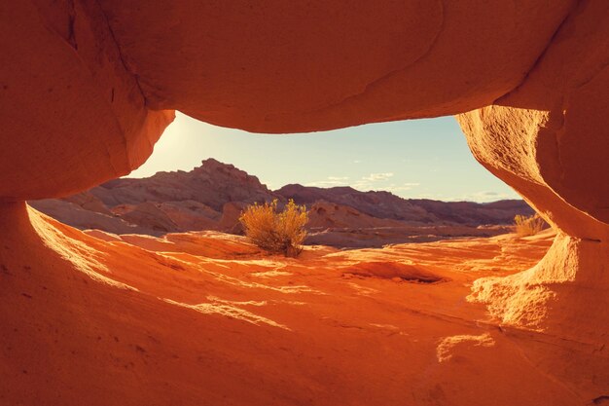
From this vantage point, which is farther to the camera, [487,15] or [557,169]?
[557,169]

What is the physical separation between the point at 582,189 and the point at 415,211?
115 ft

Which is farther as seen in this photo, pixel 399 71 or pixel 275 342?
pixel 275 342

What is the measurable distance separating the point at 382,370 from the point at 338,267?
125 inches

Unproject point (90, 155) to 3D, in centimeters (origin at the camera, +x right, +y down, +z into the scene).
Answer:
(-106, -24, 181)

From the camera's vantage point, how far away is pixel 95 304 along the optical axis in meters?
1.98

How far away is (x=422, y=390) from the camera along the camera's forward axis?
199 centimetres

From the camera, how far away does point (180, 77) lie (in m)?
1.68

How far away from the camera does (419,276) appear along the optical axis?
4914 millimetres

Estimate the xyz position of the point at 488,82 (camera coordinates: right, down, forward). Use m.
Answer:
(0.98, -0.64, 1.94)

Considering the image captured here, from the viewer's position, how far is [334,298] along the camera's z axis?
3.24 meters

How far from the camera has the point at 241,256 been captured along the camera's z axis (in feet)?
25.5

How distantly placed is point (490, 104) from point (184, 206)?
935 inches

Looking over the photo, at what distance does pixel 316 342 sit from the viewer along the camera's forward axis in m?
2.30

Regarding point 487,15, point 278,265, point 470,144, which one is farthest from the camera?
point 278,265

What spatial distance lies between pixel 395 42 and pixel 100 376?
1.95 meters

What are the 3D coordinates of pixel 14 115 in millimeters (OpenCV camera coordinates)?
(-1134, -342, 1423)

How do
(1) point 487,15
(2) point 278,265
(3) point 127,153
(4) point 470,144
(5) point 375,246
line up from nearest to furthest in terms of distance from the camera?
1. (1) point 487,15
2. (3) point 127,153
3. (4) point 470,144
4. (2) point 278,265
5. (5) point 375,246

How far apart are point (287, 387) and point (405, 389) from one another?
2.15 feet

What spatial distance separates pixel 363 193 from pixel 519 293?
38988 millimetres

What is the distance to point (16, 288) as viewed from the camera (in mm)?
1793

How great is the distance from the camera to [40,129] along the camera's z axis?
4.97 feet

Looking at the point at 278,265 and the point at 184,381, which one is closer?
the point at 184,381
